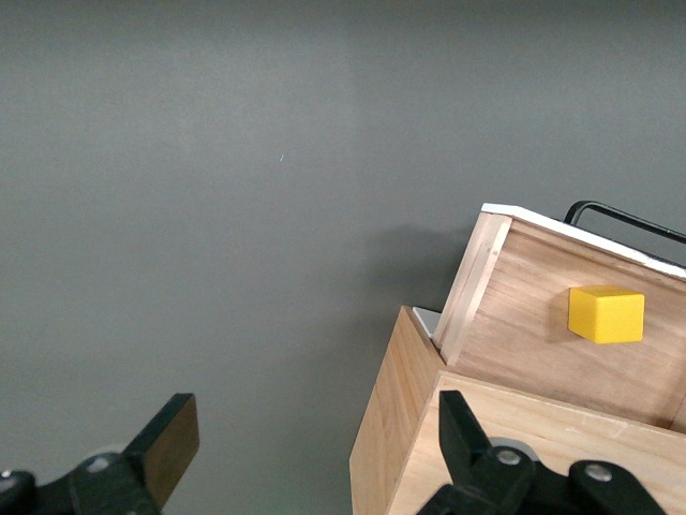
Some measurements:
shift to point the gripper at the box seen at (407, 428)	right by 7 centimetres / down by 13 centimetres
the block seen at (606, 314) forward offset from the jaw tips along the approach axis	24 centimetres
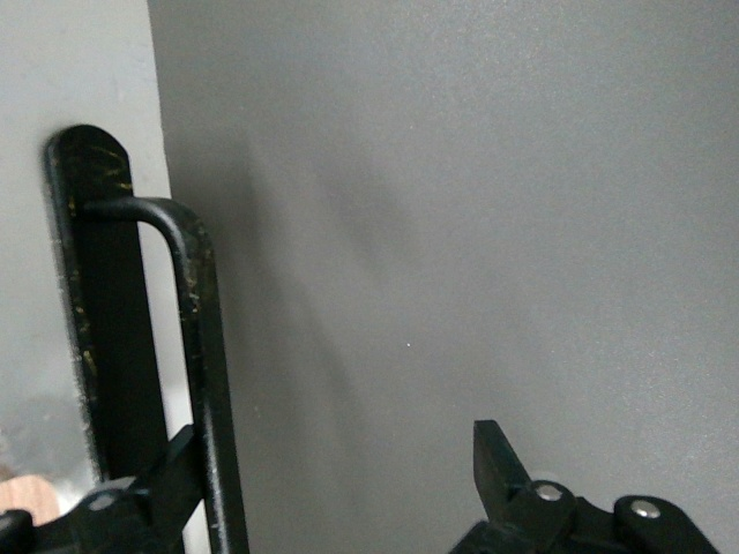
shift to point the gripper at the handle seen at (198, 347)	left by 4 centimetres / up by 5 centimetres
